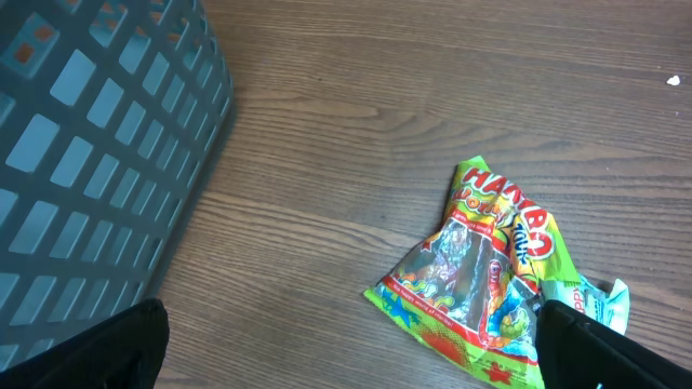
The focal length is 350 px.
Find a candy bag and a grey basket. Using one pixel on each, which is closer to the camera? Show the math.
Candy bag: at (457, 293), depth ~ 26.7 cm
Grey basket: at (116, 90), depth ~ 19.8 cm
Compare the depths: 19.8 < 26.7
Closer to the camera: grey basket
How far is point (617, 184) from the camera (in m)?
0.32
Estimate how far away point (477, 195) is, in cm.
29.1
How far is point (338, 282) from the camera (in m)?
0.31
